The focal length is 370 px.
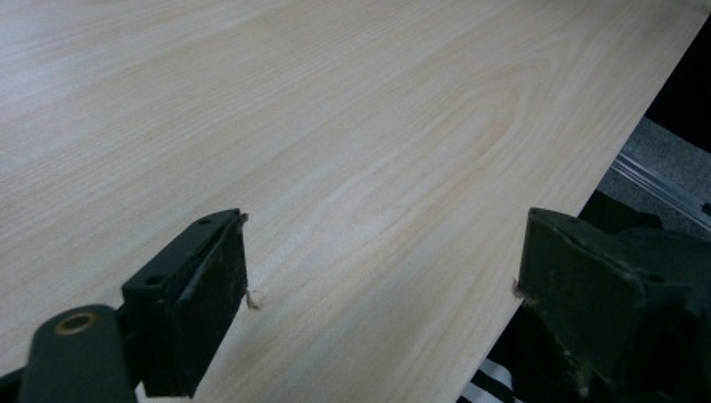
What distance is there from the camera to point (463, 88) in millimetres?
206

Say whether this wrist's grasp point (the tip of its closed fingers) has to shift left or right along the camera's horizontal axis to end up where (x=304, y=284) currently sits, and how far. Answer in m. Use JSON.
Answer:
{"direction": "left", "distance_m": 0.028}

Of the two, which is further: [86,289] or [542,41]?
[542,41]

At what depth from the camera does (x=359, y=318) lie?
12.6 centimetres

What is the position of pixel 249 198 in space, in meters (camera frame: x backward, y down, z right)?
(-0.145, -0.001, -0.042)

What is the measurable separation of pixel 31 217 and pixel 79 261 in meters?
0.026

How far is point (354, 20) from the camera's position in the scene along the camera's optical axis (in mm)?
225

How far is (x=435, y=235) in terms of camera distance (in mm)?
150

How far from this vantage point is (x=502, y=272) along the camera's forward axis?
0.145 metres

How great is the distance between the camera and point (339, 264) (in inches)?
5.37

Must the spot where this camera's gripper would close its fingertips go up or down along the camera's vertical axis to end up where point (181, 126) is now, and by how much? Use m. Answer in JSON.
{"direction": "up", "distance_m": 0.040}

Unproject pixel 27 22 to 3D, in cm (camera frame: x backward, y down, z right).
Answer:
(-17.7, -8.7, -16.0)

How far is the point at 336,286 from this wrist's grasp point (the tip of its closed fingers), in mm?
33

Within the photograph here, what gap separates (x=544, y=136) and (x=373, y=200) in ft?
0.349

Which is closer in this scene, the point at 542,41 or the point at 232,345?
the point at 232,345

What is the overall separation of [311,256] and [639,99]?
230 mm

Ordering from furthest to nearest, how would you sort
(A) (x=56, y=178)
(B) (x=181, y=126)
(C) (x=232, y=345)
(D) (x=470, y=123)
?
(D) (x=470, y=123)
(B) (x=181, y=126)
(A) (x=56, y=178)
(C) (x=232, y=345)

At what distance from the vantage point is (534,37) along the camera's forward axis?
9.71 inches

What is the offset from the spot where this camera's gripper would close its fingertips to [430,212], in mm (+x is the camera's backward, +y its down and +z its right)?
(-43, -3, 22)

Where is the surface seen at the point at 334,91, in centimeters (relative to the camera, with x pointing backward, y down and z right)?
(-18.8, -5.7, -1.1)

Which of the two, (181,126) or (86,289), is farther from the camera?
(181,126)

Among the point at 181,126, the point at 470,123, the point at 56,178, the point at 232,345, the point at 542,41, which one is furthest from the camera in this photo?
the point at 542,41

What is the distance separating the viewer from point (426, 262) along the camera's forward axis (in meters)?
0.143

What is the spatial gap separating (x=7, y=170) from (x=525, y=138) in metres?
0.226

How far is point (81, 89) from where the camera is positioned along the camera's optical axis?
0.160m

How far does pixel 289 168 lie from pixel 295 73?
63mm
